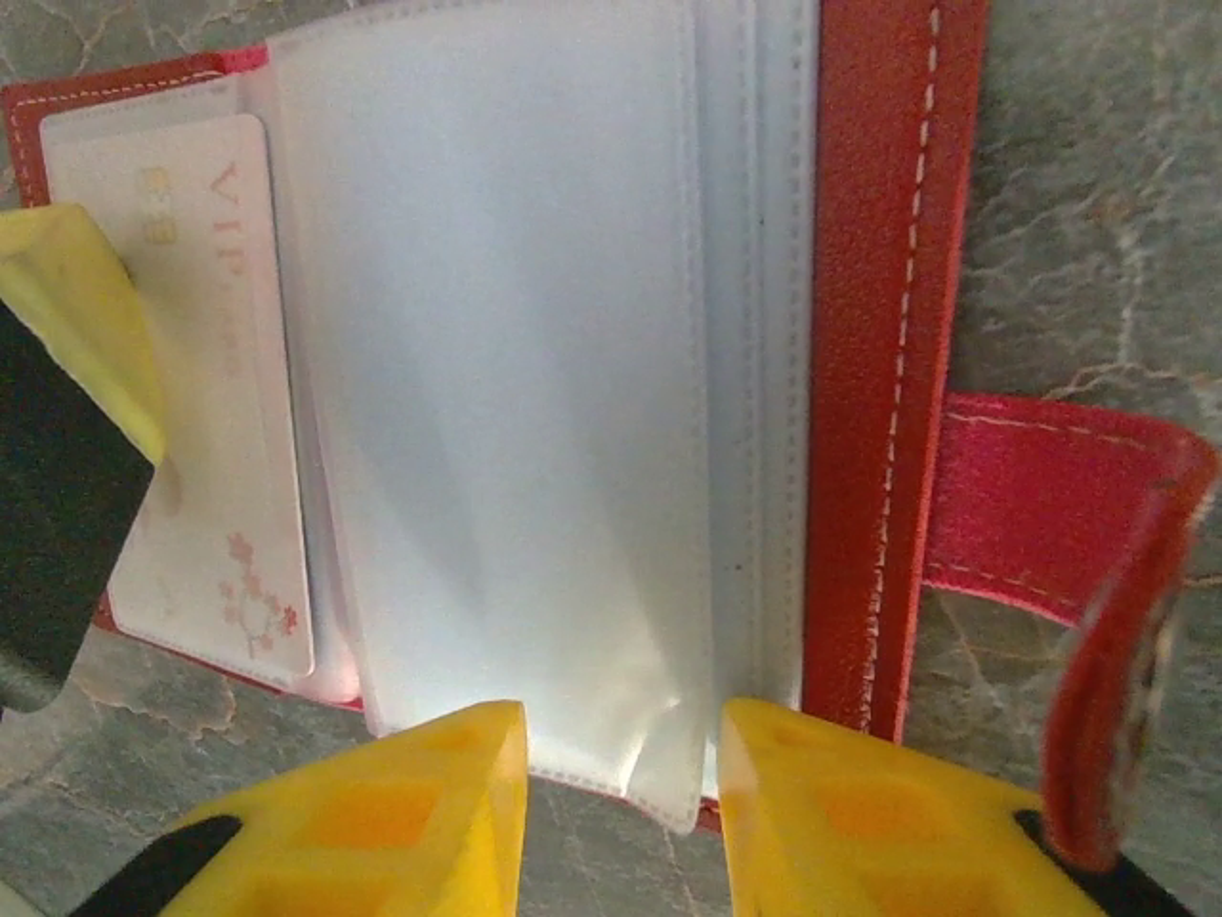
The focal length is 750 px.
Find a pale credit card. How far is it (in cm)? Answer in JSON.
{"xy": [210, 574], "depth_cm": 12.9}
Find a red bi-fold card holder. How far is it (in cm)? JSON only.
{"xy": [621, 256], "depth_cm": 8.1}
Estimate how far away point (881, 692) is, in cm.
8.5
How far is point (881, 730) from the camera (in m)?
0.087
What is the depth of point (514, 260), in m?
0.087
